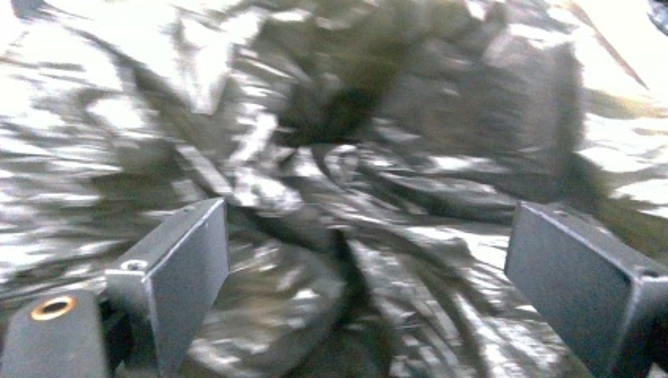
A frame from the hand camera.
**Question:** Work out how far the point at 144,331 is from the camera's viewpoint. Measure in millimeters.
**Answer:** Looks like 63 mm.

